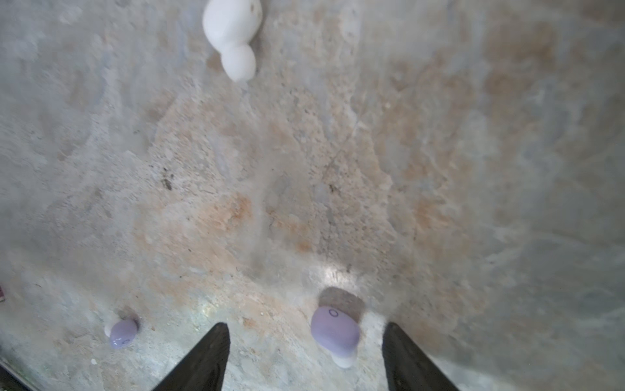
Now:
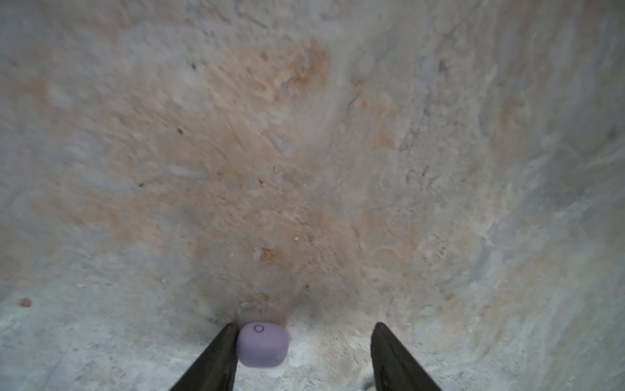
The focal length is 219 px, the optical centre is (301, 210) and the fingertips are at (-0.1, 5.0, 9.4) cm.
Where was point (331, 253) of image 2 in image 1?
[289, 327]
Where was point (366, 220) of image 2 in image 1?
[308, 306]
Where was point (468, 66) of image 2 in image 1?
[358, 182]
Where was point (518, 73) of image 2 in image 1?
[421, 175]
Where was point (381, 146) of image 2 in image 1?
[302, 251]
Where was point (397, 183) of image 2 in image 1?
[325, 278]
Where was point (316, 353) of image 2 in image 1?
out of view
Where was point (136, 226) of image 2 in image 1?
[182, 297]
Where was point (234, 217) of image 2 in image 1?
[223, 296]
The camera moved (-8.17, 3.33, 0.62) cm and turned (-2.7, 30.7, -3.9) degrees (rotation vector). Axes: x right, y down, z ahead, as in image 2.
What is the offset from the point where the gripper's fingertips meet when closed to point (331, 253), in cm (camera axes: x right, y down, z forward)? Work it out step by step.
In image 1: (289, 327)
Lens distortion: small
Without the rotation = (289, 327) rotated by (2.7, -30.7, 3.9) degrees = (146, 331)
Shift in x = 146 - 331 = -185 px
Pixels from centre = 146 - 301 = -155 px
Depth = (focal length * move right - pixels from centre * move ahead) / shift = (219 * (-8.17) - (-155) * 0.62) / (-185) = (-1789.23 - (-96.1)) / (-185) = -1693.13 / (-185) = 9.2 cm
Right of the camera = (x - centre x) * depth / focal length = (331 - 301) * 9.2 / 219 = 1.3 cm
Down from the camera = (y - centre y) * depth / focal length = (253 - 210) * 9.2 / 219 = 1.8 cm
From the fingertips = (right, down, depth) - fingertips = (1.3, 1.8, 9.2) - (-0.1, 5.0, 9.4) = (1.4, -3.2, -0.2) cm
Would the fingertips close on that exact spot? no
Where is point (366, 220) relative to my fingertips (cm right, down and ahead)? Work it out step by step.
In image 1: (308, 306)
Lens distortion: small
Without the rotation = (308, 306) rotated by (2.7, -30.7, 3.9) degrees = (174, 303)
Shift in x = 174 - 366 = -192 px
Pixels from centre = 174 - 301 = -127 px
Depth = (focal length * move right - pixels from centre * move ahead) / shift = (219 * (-8.17) - (-127) * 0.62) / (-192) = (-1789.23 - (-78.74)) / (-192) = -1710.49 / (-192) = 8.9 cm
Right of the camera = (x - centre x) * depth / focal length = (366 - 301) * 8.9 / 219 = 2.6 cm
Down from the camera = (y - centre y) * depth / focal length = (220 - 210) * 8.9 / 219 = 0.4 cm
From the fingertips = (right, down, depth) - fingertips = (2.6, 0.4, 8.9) - (-0.1, 5.0, 9.4) = (2.7, -4.6, -0.5) cm
Would the fingertips close on that exact spot? no
